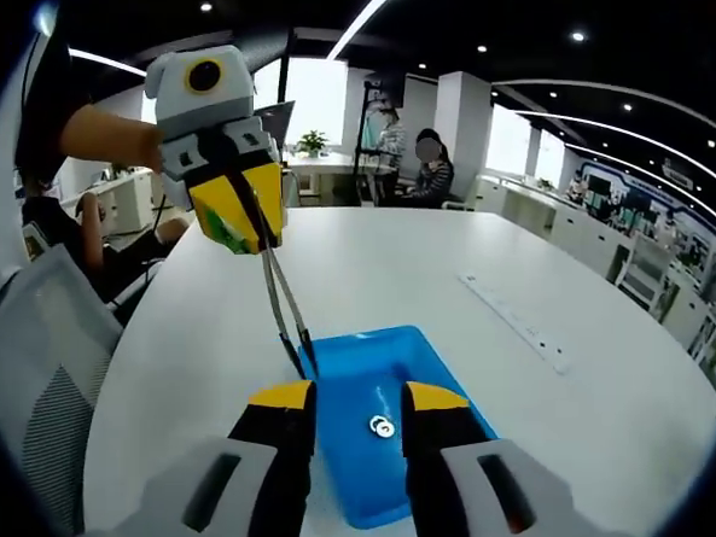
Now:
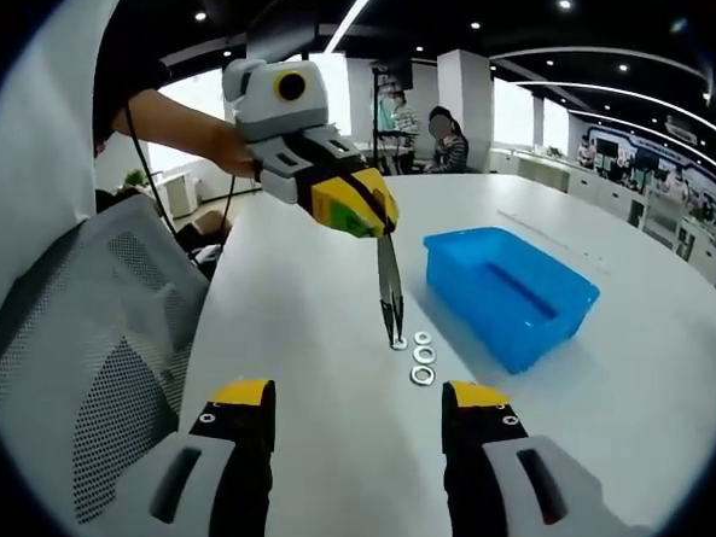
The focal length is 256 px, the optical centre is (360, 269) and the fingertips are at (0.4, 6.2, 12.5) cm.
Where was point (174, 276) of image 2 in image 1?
[89, 326]
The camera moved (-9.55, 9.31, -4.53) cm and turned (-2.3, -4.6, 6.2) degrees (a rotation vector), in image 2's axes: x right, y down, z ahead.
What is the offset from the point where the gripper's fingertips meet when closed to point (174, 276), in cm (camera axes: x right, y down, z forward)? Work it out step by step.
Same point in image 1: (89, 326)
Lens distortion: too large to triangulate
Depth ~ 25.1 cm
Right of the camera ~ -22.7 cm
Down from the camera ~ 0.9 cm
Offset = (right, down, depth) - fingertips = (-22.7, 0.9, 25.1) - (0.4, 6.2, 12.5) = (-23.1, -5.3, 12.6) cm
Is that point where the fingertips would close? no
